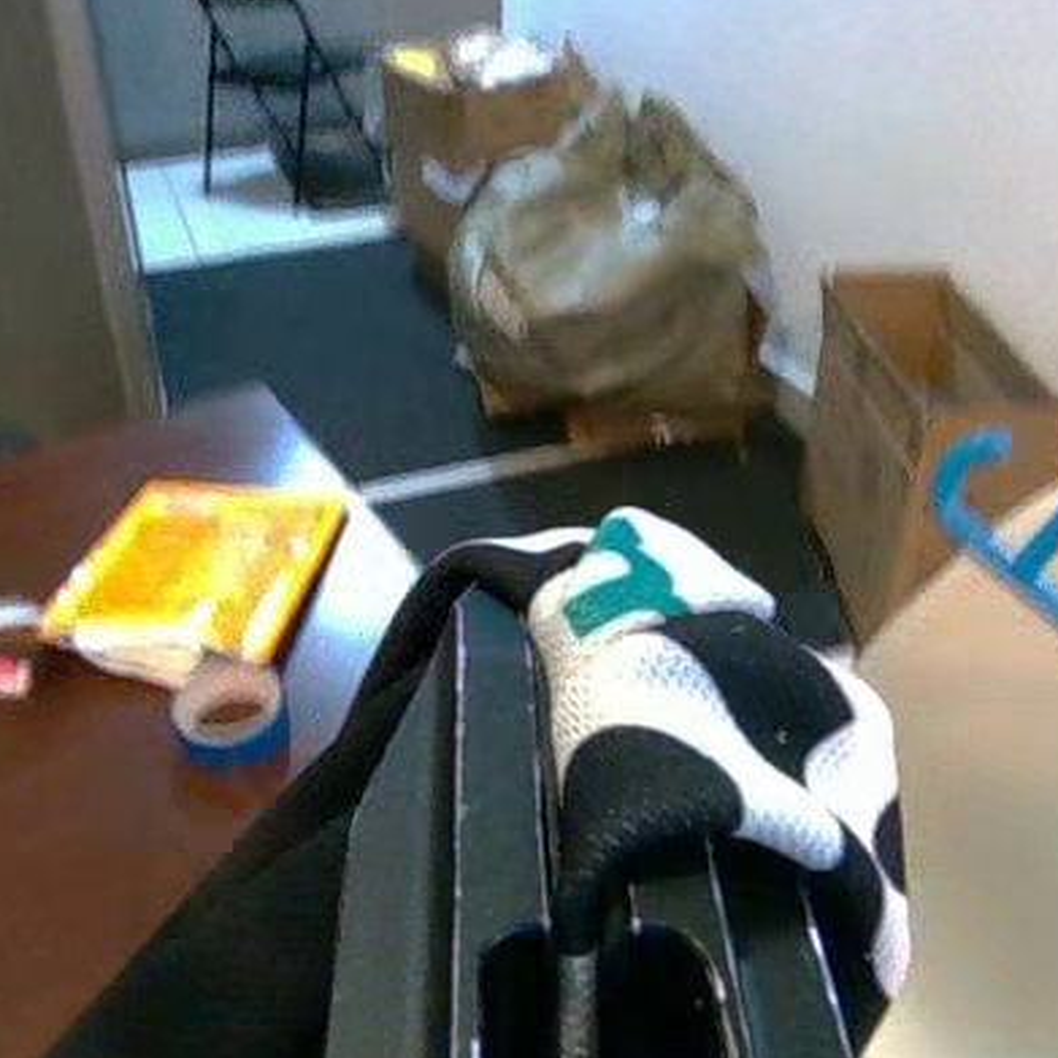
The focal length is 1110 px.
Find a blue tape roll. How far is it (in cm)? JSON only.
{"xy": [217, 745], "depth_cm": 46.2}
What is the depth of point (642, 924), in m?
0.065
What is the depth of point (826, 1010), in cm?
6.2
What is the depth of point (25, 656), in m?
0.538
